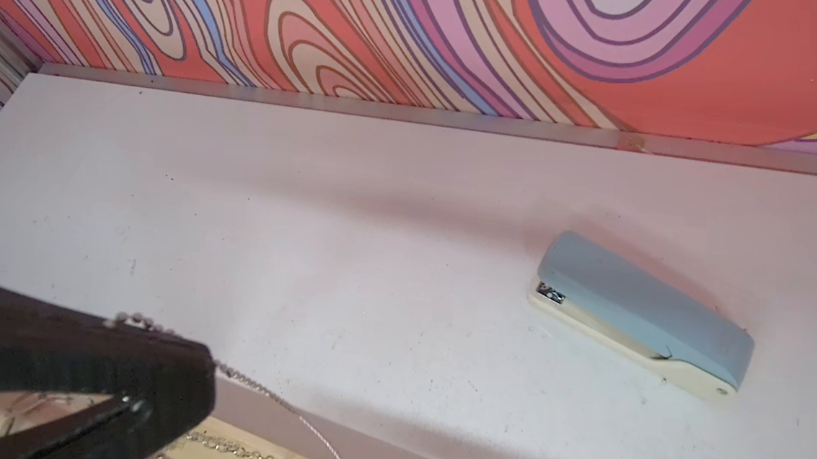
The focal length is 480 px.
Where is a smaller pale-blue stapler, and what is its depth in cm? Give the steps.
Pixel: (597, 292)
Endpoints: (623, 354), (664, 282)
Span in the image = √((664 − 623)² + (354 − 282)²) = 83 px
True span ≈ 6.0 cm
Depth = focal length × true span / span in the image = 480 × 6.0 / 83 = 34.7 cm
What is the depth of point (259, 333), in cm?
42.6
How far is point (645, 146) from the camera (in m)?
0.451
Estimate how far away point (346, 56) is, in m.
0.505
